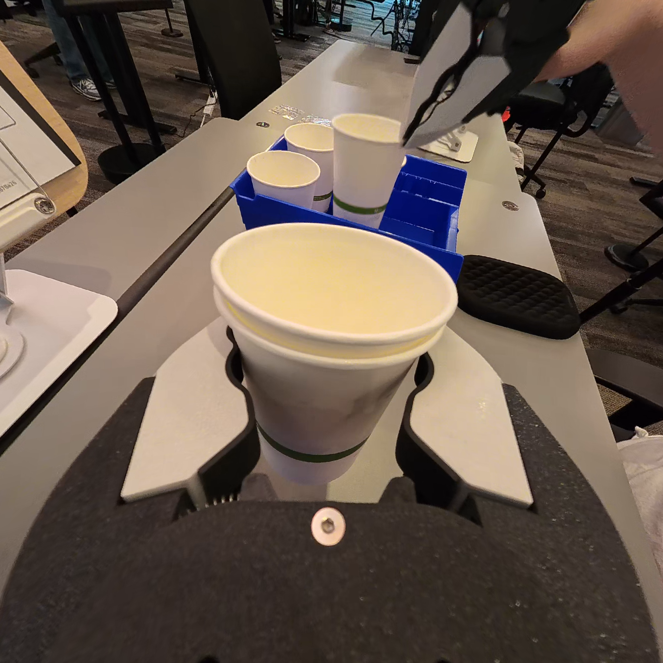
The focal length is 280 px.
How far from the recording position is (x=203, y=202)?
1.537 feet

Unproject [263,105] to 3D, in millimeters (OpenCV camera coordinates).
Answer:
(-200, -667, 819)

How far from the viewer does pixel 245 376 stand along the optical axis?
114 mm

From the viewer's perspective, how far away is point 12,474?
0.751ft

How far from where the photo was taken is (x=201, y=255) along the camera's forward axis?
15.65 inches

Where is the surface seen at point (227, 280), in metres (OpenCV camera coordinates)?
(-0.038, -0.018, 0.100)

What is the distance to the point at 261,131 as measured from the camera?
25.49 inches

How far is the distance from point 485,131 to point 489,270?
30.98 inches

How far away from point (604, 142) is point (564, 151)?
81.3 cm

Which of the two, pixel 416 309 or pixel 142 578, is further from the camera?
pixel 416 309

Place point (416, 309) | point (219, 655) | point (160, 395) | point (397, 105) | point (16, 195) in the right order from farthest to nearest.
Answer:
point (397, 105) > point (16, 195) > point (416, 309) > point (160, 395) > point (219, 655)

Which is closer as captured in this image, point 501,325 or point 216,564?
point 216,564

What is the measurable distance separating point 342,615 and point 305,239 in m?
0.129

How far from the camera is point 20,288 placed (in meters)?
0.326

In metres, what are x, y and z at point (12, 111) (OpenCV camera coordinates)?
(-0.235, -0.162, 0.205)

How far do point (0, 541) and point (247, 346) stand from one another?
290 millimetres

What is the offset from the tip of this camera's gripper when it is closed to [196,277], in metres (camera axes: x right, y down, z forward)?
(-0.180, -0.065, 0.229)

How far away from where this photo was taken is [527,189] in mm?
2197

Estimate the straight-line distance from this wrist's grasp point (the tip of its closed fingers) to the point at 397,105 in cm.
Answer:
113.0

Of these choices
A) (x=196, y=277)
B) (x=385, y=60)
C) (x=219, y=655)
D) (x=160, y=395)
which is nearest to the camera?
(x=219, y=655)

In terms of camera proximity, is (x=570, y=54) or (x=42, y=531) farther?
(x=570, y=54)

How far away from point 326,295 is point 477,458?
10.1cm

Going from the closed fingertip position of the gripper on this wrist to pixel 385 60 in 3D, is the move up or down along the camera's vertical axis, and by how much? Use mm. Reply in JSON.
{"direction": "up", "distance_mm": 1241}

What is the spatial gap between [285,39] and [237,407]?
5.625 metres

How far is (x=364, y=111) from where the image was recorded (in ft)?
2.905

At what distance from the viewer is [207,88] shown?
2564 mm

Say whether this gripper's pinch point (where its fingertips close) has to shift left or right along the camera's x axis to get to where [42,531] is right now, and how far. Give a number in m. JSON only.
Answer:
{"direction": "left", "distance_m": 0.052}
